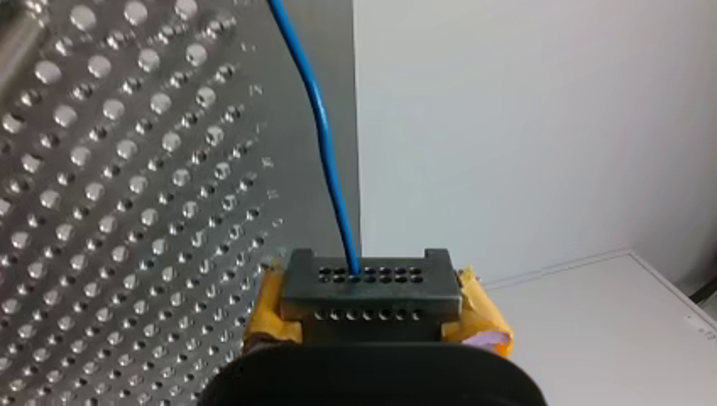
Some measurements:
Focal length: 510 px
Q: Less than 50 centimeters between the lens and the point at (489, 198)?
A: No
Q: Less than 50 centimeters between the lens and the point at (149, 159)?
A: Yes
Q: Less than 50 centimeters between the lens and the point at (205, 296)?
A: Yes
